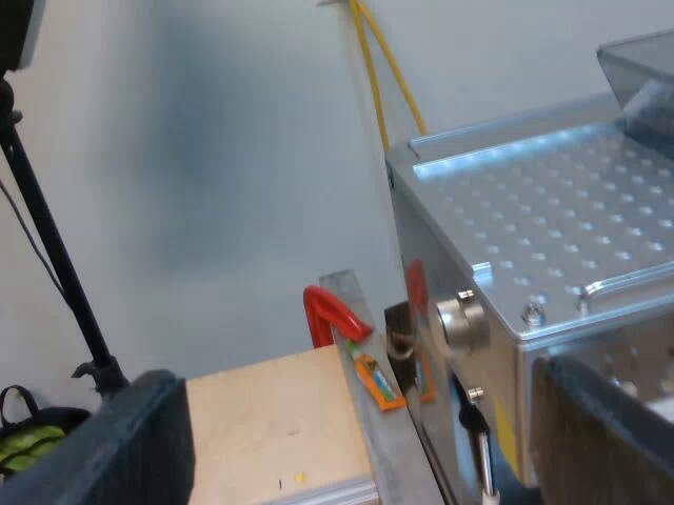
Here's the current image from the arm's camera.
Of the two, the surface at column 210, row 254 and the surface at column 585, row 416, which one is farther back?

surface at column 210, row 254

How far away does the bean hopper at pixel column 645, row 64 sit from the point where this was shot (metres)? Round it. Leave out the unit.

0.40

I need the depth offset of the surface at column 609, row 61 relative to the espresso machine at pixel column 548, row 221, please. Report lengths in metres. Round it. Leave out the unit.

0.06

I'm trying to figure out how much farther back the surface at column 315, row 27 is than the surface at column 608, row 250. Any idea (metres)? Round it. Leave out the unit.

0.78

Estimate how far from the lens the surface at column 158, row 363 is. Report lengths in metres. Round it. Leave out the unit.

1.40

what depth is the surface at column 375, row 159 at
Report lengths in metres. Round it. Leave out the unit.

1.24

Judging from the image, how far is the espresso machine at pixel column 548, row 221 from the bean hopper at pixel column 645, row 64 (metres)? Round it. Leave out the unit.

0.13

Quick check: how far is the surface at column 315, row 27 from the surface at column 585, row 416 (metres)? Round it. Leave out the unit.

1.11

